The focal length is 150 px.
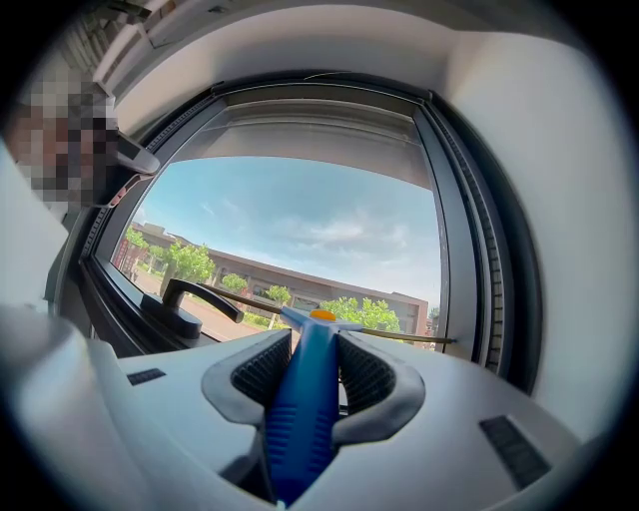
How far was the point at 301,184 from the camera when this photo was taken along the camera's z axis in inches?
16.35

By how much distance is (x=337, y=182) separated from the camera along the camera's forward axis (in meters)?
0.410

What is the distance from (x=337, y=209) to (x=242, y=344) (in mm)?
391

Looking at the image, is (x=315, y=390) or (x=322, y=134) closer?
(x=315, y=390)

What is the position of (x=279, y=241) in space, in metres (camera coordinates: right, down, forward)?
(-0.096, -0.043, 0.402)

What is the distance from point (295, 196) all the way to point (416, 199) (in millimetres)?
369

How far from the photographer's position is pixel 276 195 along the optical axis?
1.369ft

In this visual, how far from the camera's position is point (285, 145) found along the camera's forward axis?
461 millimetres

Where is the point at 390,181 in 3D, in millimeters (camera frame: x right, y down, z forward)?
(233, -231, 402)

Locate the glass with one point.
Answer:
[300, 220]

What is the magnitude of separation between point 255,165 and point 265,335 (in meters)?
0.549

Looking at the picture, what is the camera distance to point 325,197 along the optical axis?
407mm

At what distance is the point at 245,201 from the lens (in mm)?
424

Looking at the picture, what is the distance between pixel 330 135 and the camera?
1.472 feet

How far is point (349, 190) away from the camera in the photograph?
15.94 inches

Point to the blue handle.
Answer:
(302, 400)

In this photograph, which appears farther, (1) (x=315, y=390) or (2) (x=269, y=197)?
(2) (x=269, y=197)

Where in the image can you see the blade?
(400, 338)

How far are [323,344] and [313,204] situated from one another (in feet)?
1.235
